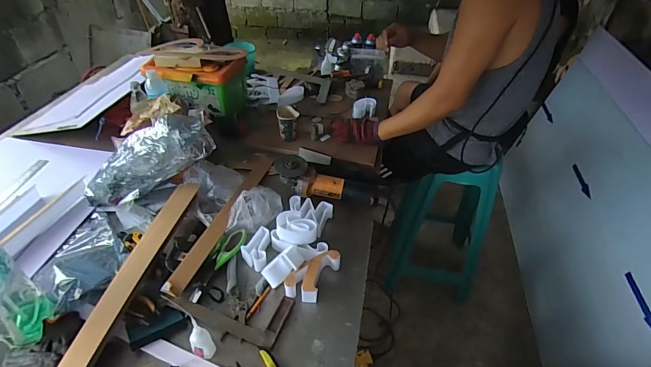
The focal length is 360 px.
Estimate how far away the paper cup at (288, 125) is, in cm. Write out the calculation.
Endpoints: (287, 105), (287, 141)
Physical size ≈ 11.5 cm
Size in the image = 141 − 105 = 36 px
Depth = focal length × physical size / size in the image = 360 × 11.5 / 36 = 115.0 cm
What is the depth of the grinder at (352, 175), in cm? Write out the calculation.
Endpoints: (276, 169), (377, 183)
Physical size ≈ 27.5 cm
Size in the image = √((377 − 276)² + (183 − 169)²) = 102 px
Depth = focal length × physical size / size in the image = 360 × 27.5 / 102 = 97.1 cm
